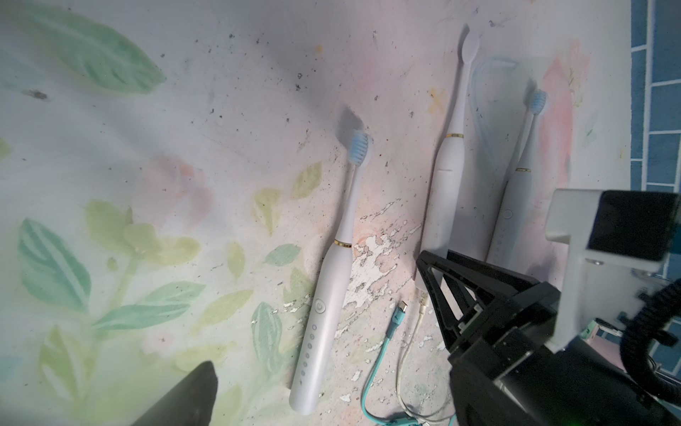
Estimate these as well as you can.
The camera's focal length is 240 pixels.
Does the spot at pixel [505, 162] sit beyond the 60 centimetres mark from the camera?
nope
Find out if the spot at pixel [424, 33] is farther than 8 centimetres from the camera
yep
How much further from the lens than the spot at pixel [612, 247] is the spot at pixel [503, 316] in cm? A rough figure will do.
5 centimetres behind.
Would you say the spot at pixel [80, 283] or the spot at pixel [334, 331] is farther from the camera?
Probably the spot at pixel [334, 331].
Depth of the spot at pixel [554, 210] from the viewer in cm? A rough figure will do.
The spot at pixel [554, 210] sits about 13 centimetres away.
